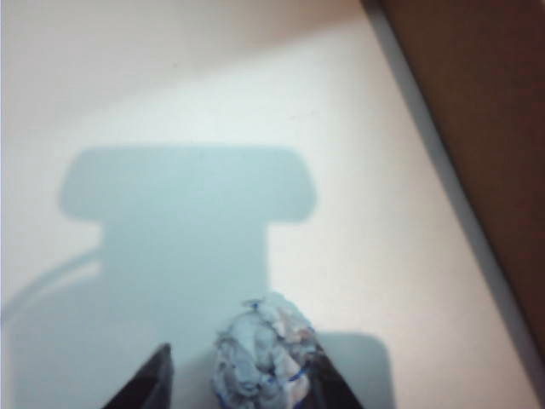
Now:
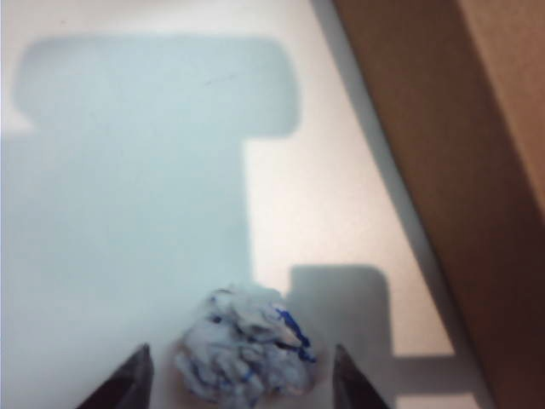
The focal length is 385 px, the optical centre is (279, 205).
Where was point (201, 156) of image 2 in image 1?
[281, 178]
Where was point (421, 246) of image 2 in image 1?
[494, 274]
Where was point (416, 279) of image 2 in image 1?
[491, 307]
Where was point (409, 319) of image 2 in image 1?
[485, 350]
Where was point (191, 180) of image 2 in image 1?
[270, 199]
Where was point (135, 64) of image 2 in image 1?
[230, 99]
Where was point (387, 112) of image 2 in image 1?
[459, 140]
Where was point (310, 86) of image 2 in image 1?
[382, 121]
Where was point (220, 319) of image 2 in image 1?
moved
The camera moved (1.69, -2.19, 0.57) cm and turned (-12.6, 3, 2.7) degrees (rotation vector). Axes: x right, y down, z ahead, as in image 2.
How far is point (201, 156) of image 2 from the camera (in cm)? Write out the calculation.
In image 1: (281, 178)
Lens distortion: small
Corrected for the turn = (281, 178) rotated by (12.6, -3, -2.7) degrees = (257, 90)
Shift in y = 90 − 156 = -66 px
Pixels from centre = 90 − 205 = -115 px
Depth = (focal length × move down − pixels from centre × move ahead) ÷ shift = (385 × (-2.19) − (-115) × 0.57) ÷ (-66) = (-843.15 − (-65.55)) ÷ (-66) = -777.6 ÷ (-66) = 11.8 cm
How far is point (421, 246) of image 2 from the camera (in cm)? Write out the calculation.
In image 1: (494, 274)
Lens distortion: small
Corrected for the turn = (494, 274) rotated by (12.6, -3, -2.7) degrees = (467, 179)
Shift in y = 179 − 246 = -67 px
Pixels from centre = 179 − 205 = -26 px
Depth = (focal length × move down − pixels from centre × move ahead) ÷ shift = (385 × (-2.19) − (-26) × 0.57) ÷ (-67) = (-843.15 − (-14.82)) ÷ (-67) = -828.33 ÷ (-67) = 12.4 cm
